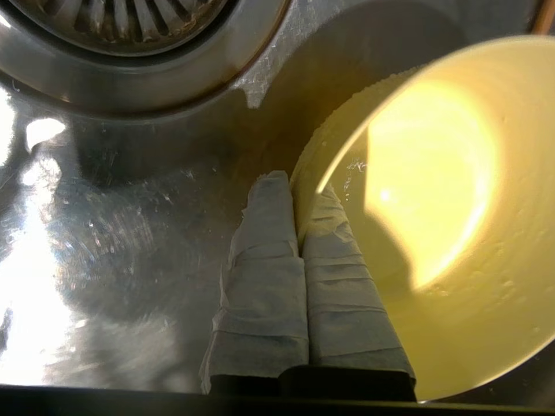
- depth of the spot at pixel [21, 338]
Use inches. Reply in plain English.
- That's 5.9 inches.
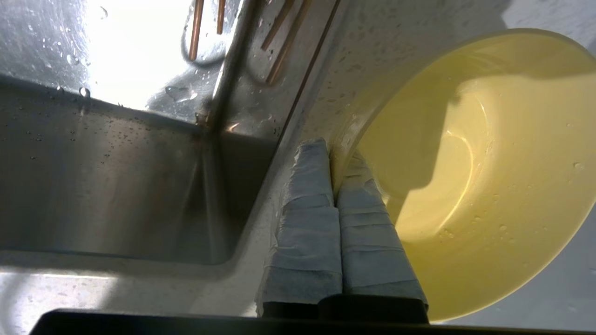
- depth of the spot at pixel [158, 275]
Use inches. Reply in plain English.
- That's 8.4 inches.
